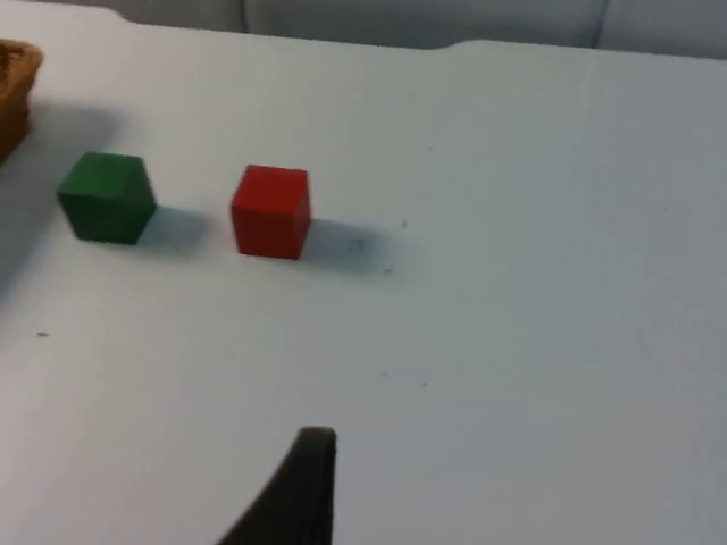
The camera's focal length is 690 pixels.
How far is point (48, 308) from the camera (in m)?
0.513
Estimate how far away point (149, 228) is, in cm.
56.8
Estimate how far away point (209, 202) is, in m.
0.588
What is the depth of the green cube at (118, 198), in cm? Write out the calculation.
Actual span ~ 7.8 cm
Edges: (57, 193), (156, 202)
Span in the image = sqrt((156 - 57)**2 + (202 - 193)**2) = 99 px
Distance from the camera = focal length * actual span / span in the image = 690 * 7.8 / 99 = 54.4 cm
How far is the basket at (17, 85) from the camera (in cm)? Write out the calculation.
Actual span ~ 9.1 cm
Edges: (21, 41), (21, 142)
Span in the image = 142 - 41 = 101 px
Distance from the camera = focal length * actual span / span in the image = 690 * 9.1 / 101 = 62.2 cm
